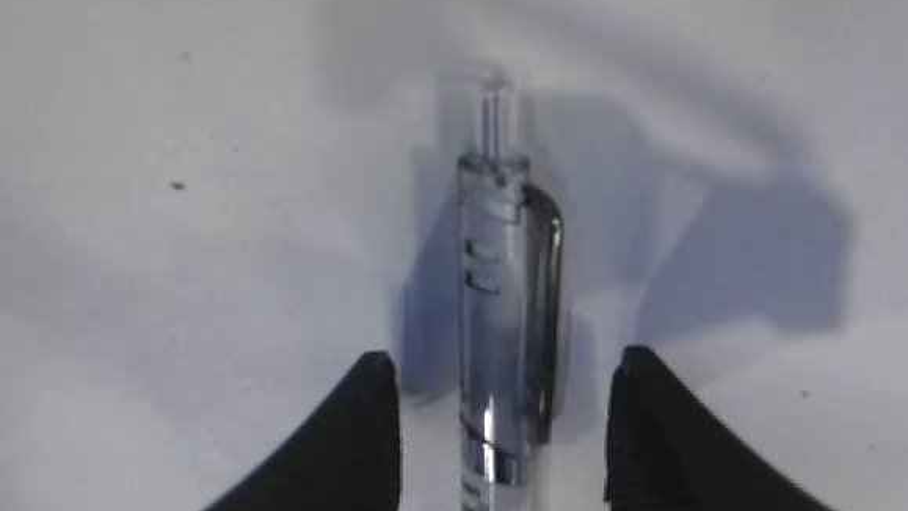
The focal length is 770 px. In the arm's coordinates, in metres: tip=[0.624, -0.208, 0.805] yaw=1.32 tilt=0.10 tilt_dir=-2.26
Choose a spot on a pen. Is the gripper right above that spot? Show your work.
Pen: pixel (510, 220)
Spot straight below the gripper: (497, 371)
Gap right in the picture ~ 0.002 m
Gap up in the picture ~ 0.025 m
Picture right, in the arm's axes = (cos(yaw), sin(yaw)) = (cos(1.32), sin(1.32)) = (0.248, 0.969)
Picture up, in the arm's axes = (-sin(yaw), cos(yaw)) = (-0.969, 0.248)
Move = gap right * picture right + gap up * picture up = 0.002 * (0.248, 0.969) + 0.025 * (-0.969, 0.248) = (-0.024, 0.008) m
New position = tip + move = (0.624, -0.208) + (-0.024, 0.008) = (0.600, -0.200) m
Length of the move = sqrt((-0.024)**2 + 0.008**2) = 0.025 m
Lined up (within 0.02 m)? 0.025 >= 0.02, so no
